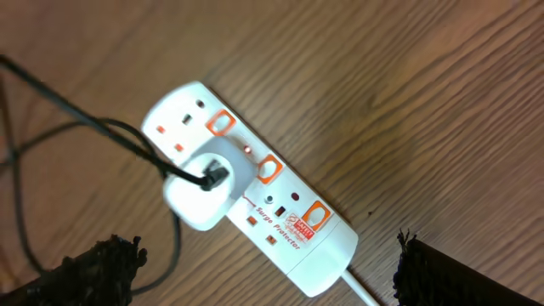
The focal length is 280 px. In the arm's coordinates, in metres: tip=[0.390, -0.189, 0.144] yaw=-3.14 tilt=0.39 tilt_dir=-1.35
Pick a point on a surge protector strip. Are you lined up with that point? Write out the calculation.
Surge protector strip: at (287, 220)
Going straight down, the gripper lands at: (284, 187)
Gap right in the picture ≈ 0.004 m
Gap up in the picture ≈ -0.027 m
Picture right, in the arm's axes = (cos(yaw), sin(yaw)) = (cos(-3.14), sin(-3.14)) = (-1.000, -0.002)
Picture up, in the arm's axes = (-sin(yaw), cos(yaw)) = (0.002, -1.000)
Move = gap right × picture right + gap up × picture up = 0.004 × (-1.000, -0.002) + (-0.027) × (0.002, -1.000) = (-0.004, 0.027) m
Target = tip + move = (0.390, -0.189) + (-0.004, 0.027) = (0.386, -0.162) m
Distance to move = √((-0.004)² + 0.027²) = 0.027 m
Lined up (within 0.02 m)? 0.027 ≥ 0.02, so no
